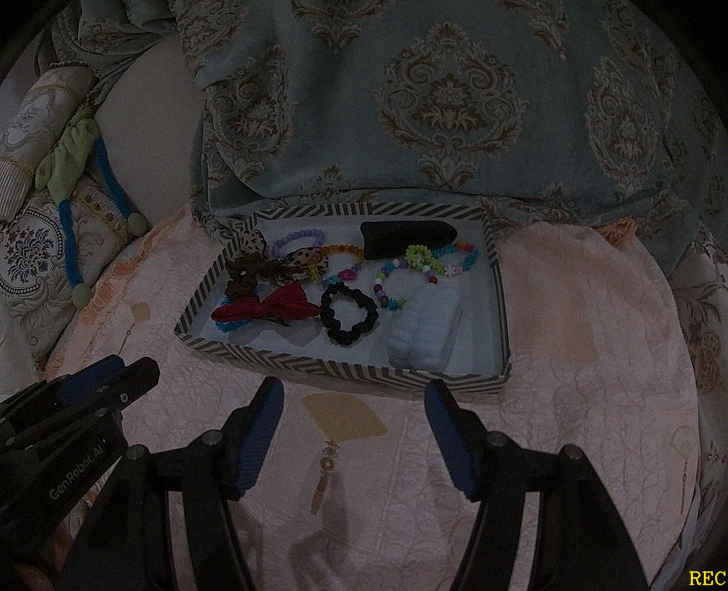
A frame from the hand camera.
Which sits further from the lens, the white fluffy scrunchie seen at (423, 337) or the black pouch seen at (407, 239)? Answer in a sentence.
As for the black pouch seen at (407, 239) and the white fluffy scrunchie seen at (423, 337), the farther away is the black pouch.
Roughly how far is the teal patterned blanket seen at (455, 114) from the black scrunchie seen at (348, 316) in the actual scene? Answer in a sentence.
distance from the teal patterned blanket seen at (455, 114) to the black scrunchie seen at (348, 316) is roughly 30.5 centimetres
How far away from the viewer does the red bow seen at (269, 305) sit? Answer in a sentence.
From the viewpoint of this photo, the red bow seen at (269, 305) is 27.4 centimetres away.
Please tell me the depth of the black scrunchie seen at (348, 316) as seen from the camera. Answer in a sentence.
In camera coordinates, the black scrunchie seen at (348, 316) has a depth of 27.8 centimetres.
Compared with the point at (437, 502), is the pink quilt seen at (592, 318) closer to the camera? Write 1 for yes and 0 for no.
0
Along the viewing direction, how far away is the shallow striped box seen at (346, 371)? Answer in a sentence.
The shallow striped box seen at (346, 371) has a depth from the camera of 21.7 centimetres.
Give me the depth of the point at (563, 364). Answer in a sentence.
The estimated depth of the point at (563, 364) from the camera is 20.0 centimetres.
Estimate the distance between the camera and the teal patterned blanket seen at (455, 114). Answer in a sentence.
Along the camera's viewing axis, the teal patterned blanket seen at (455, 114) is 28.7 centimetres out.
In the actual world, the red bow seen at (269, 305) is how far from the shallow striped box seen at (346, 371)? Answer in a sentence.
The 3D distance between the red bow seen at (269, 305) and the shallow striped box seen at (346, 371) comes to 11.1 centimetres.
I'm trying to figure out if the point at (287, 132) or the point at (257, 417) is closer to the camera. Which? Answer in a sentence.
Comparing the point at (287, 132) with the point at (257, 417), the nearer to the camera is the point at (257, 417).
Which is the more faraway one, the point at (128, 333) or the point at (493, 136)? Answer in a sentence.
From the camera's viewpoint, the farther of the point at (128, 333) and the point at (493, 136) is the point at (128, 333).
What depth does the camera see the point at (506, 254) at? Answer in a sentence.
The camera depth at the point at (506, 254) is 29.4 centimetres.
